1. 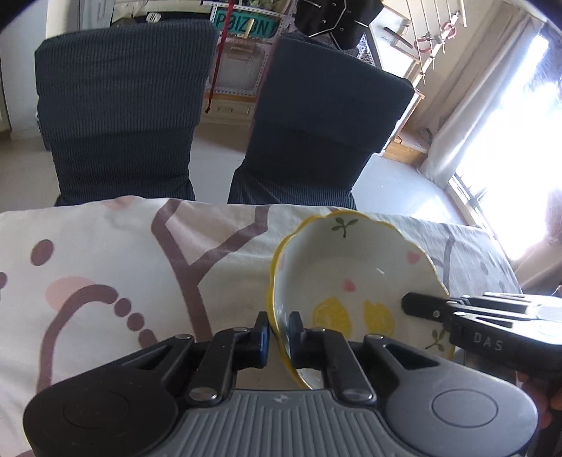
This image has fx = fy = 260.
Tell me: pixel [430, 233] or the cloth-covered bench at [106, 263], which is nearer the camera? The cloth-covered bench at [106, 263] is nearer.
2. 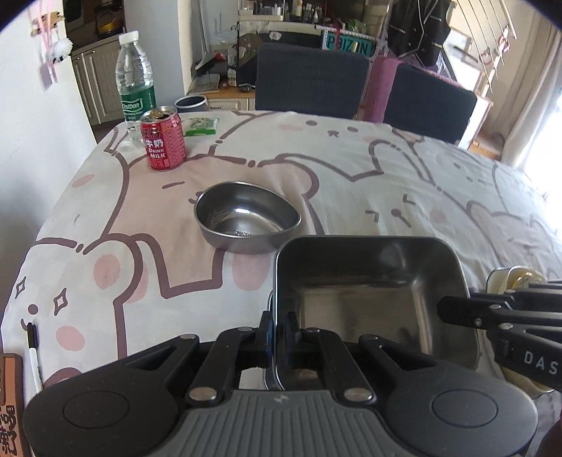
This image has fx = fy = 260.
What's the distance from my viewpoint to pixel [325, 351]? Depth: 85 mm.
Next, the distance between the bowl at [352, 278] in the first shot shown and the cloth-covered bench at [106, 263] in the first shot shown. 186 mm
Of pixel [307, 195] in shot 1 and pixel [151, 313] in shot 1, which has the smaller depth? Pixel [151, 313] in shot 1 is the nearer one.
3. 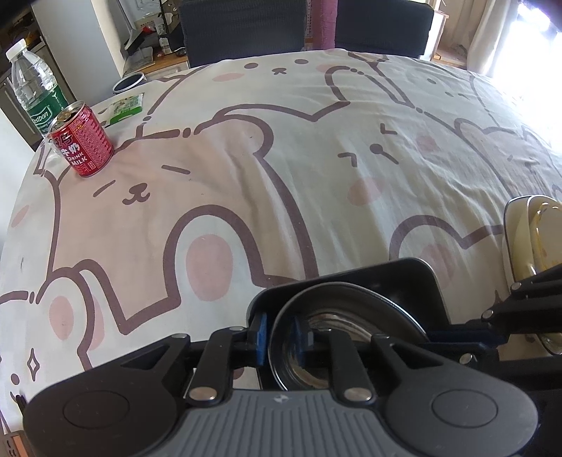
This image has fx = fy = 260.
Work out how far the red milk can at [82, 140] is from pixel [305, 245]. Best guess: 293 mm.
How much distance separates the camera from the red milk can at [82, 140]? Depth: 228 mm.
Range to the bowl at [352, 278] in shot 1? About 200 mm from the camera.
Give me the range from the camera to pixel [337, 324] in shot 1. 184 mm from the camera.
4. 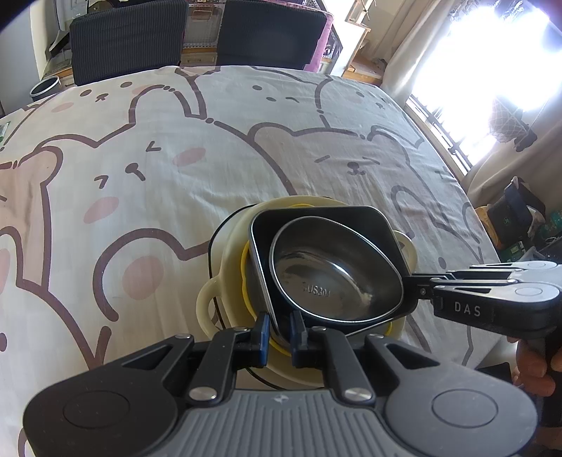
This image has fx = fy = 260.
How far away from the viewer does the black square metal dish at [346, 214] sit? 213 mm.
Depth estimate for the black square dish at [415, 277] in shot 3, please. 165 mm, roughly.
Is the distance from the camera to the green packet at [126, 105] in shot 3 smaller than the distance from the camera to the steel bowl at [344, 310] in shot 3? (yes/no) no
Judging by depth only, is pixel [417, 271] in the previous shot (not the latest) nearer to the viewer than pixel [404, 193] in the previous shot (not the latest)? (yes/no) yes
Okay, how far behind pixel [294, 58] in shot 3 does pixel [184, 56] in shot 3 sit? 1012 mm behind.
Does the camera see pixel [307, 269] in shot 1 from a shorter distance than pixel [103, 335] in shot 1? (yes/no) no
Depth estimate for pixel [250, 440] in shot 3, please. Close to 45 mm.
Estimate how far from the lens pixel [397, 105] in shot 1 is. I'd estimate 566 mm.
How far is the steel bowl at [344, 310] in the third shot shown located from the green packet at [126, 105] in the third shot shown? Estimated: 445 mm.
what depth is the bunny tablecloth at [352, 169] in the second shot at Maybe 410 mm.
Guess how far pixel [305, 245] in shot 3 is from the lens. It's roughly 229 mm from the lens.
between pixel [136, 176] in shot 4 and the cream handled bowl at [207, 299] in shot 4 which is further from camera It's pixel [136, 176] in shot 4.
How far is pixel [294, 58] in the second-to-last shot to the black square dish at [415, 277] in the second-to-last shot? My estimate is 433 mm.
